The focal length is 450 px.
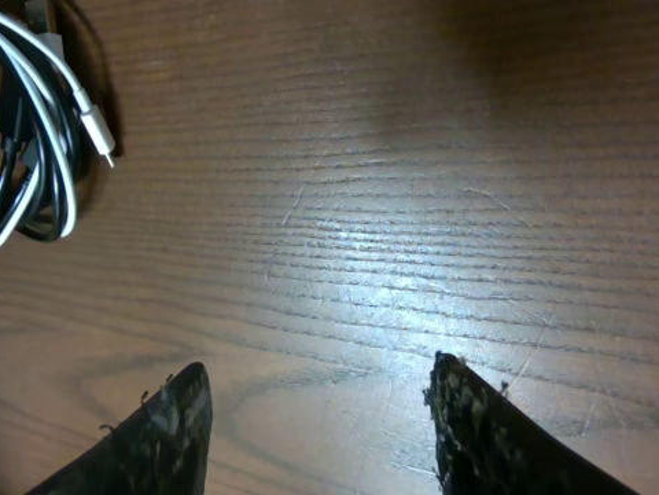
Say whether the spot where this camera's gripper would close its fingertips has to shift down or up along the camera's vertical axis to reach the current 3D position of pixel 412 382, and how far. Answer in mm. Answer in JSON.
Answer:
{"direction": "down", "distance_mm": 21}

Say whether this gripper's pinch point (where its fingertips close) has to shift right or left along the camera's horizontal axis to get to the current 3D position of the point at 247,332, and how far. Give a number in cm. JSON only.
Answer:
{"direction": "left", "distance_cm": 3.2}

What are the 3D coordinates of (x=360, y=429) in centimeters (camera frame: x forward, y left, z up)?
(20.0, -1.4, -8.1)

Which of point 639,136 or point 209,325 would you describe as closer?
point 639,136

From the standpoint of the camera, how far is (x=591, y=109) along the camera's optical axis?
12.9 centimetres

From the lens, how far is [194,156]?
17.2 centimetres

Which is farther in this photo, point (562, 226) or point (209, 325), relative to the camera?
point (209, 325)

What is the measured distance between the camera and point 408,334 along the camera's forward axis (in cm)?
17.4

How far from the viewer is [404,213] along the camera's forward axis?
6.17 inches

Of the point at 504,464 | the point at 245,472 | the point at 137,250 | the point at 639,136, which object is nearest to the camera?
the point at 504,464

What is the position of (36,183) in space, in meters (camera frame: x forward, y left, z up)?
(0.174, 0.119, 0.026)

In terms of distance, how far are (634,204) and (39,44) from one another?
20.5 cm

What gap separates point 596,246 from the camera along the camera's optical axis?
143 mm

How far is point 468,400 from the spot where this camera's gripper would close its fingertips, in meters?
0.033

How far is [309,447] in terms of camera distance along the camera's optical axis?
214 millimetres

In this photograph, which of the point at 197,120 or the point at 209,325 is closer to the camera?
the point at 197,120

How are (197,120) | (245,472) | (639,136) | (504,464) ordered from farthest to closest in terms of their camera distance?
(245,472) → (197,120) → (639,136) → (504,464)

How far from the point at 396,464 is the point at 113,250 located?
16.2cm

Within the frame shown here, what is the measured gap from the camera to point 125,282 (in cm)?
20.8

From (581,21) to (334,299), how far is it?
0.119 metres

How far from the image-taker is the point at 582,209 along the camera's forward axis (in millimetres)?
140

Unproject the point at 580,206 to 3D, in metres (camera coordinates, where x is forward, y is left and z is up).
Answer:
(0.140, -0.077, 0.012)

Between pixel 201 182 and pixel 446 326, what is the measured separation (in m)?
0.110

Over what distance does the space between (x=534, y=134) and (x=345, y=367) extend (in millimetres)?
115

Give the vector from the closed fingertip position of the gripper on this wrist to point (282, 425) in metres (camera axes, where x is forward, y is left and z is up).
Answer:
(0.119, 0.019, -0.051)

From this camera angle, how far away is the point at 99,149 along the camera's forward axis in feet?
0.565

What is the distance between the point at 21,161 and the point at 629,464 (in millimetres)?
266
